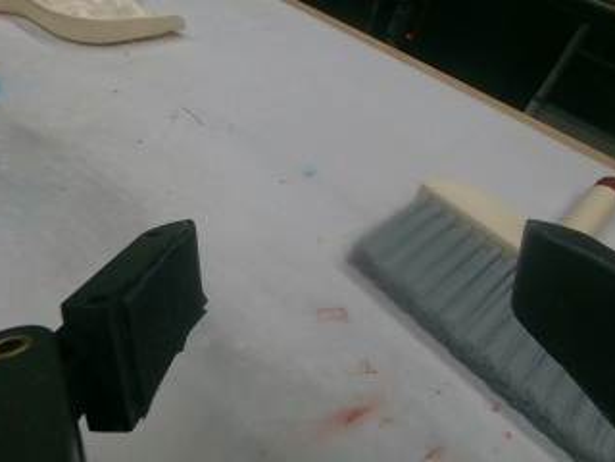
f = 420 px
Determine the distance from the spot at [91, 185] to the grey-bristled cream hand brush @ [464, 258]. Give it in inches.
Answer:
Roughly 7.4 inches in a straight line.
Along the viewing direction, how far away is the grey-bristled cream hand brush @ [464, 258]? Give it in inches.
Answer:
I'd say 8.2 inches.
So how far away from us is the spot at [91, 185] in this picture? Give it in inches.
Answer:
Close to 8.1 inches.
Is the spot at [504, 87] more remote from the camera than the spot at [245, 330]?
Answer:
Yes
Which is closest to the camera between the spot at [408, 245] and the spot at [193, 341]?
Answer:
The closer one is the spot at [193, 341].
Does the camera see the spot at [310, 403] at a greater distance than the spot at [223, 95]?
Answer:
No
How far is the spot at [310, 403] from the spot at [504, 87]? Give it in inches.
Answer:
69.4 inches
